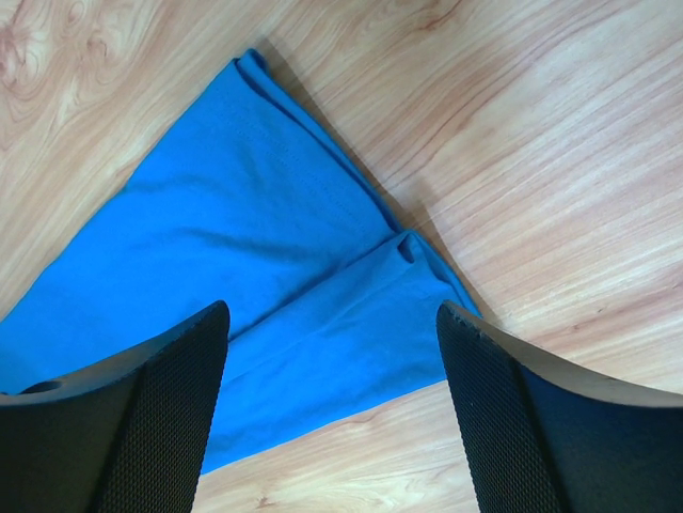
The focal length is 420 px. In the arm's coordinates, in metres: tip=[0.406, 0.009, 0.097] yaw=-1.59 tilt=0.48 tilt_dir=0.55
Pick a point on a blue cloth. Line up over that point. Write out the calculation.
Blue cloth: at (248, 211)
Going straight down, the gripper lands at: (371, 235)
Offset right in the image ≈ -0.067 m
Offset up in the image ≈ 0.006 m
Image right, in the arm's axes = (cos(yaw), sin(yaw)) = (cos(-1.59), sin(-1.59)) = (-0.019, -1.000)
Image up, in the arm's axes = (-sin(yaw), cos(yaw)) = (1.000, -0.019)
Move = offset right × image right + offset up × image up = -0.067 × (-0.019, -1.000) + 0.006 × (1.000, -0.019) = (0.007, 0.067) m
Goal = tip + move = (0.406, 0.009) + (0.007, 0.067) = (0.413, 0.076) m
Distance to move = √(0.007² + 0.067²) = 0.067 m
Lined up to begin with (within 0.02 m)? 0.067 ≥ 0.02, so no
